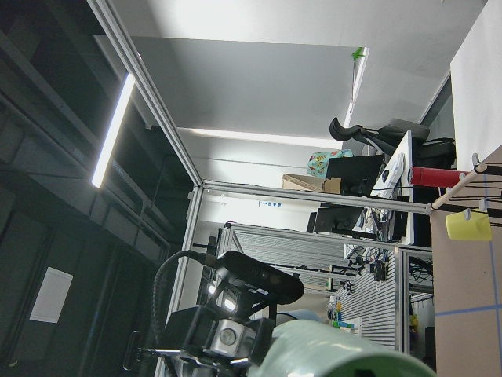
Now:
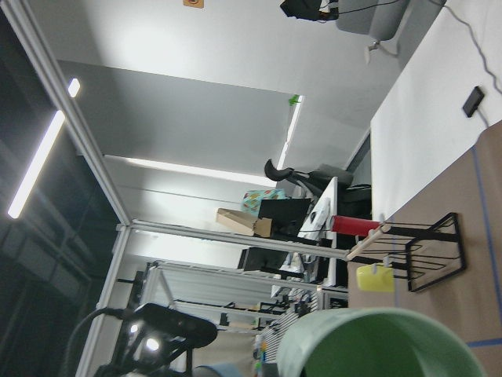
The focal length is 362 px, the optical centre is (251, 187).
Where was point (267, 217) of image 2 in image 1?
[336, 176]
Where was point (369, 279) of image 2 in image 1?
[460, 227]
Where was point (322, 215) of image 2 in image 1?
[396, 172]
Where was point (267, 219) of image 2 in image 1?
[336, 179]
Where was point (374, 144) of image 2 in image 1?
[455, 87]
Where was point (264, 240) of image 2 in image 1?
[336, 196]
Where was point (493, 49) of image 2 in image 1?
out of view
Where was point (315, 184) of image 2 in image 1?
[387, 140]
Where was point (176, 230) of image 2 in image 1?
[246, 190]
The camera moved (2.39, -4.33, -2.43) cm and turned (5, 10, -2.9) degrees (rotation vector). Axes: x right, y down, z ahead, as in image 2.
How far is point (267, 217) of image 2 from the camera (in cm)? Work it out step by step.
Same point in image 1: (336, 176)
Lens distortion: small
With the camera's turn undone = (336, 176) rotated by (-5, -10, 2.9) degrees = (271, 210)
Disparity in y = 210 - 217 = -7 px, too small to triangulate
Depth by eye: about 234.3 cm
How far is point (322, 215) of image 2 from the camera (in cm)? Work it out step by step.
Same point in image 1: (396, 172)
Lens distortion: small
With the camera's turn undone = (396, 172) rotated by (-5, -10, 2.9) degrees = (327, 209)
Disparity in y = 209 - 215 = -6 px, too small to triangulate
Depth by eye: about 237.0 cm
